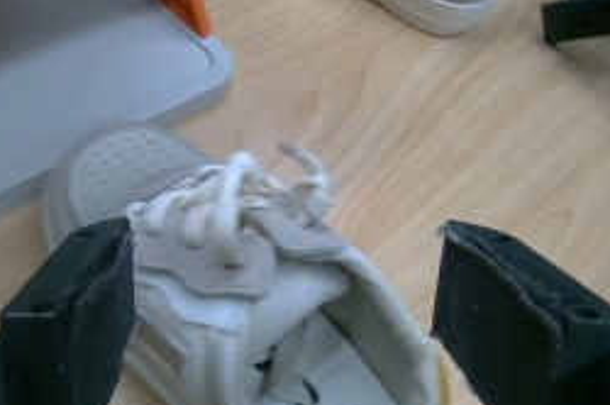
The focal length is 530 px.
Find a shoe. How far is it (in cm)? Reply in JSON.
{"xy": [242, 362], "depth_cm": 13.0}
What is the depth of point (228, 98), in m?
0.264
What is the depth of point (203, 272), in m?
0.139
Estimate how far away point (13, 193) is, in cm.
20.9
